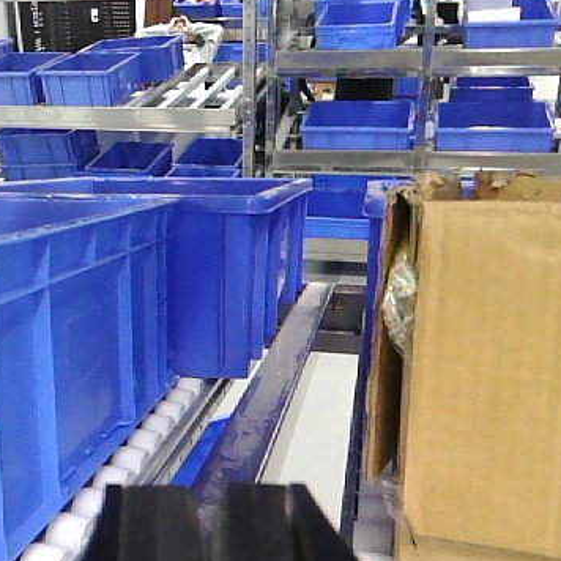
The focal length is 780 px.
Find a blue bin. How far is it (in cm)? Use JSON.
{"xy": [101, 79], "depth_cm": 270.1}
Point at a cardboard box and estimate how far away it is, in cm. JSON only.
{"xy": [542, 408], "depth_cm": 33.7}
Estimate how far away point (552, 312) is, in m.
0.329
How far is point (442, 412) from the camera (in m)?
0.351
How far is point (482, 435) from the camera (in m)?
0.347
